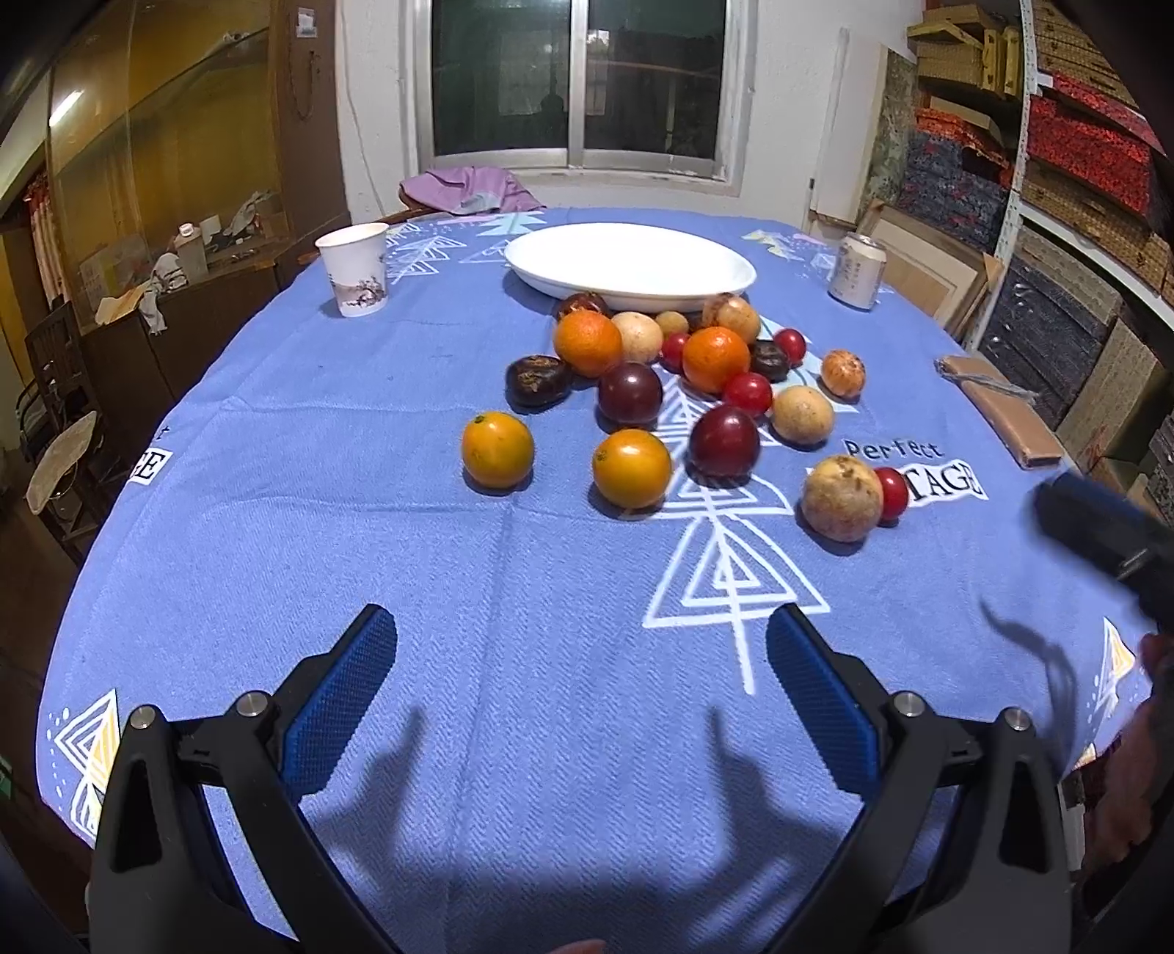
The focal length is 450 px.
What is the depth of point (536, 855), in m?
0.109
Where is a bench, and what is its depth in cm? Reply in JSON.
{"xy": [367, 514], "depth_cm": 21.1}
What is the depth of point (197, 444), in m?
0.242
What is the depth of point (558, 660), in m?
0.163
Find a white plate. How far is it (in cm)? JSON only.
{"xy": [632, 268], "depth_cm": 45.6}
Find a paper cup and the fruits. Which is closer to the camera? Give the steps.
Paper cup: at (354, 270), depth ≈ 35.3 cm
Fruits: at (630, 392), depth ≈ 25.0 cm
Compare the depths: 25.0 < 35.3
Closer to the camera: fruits
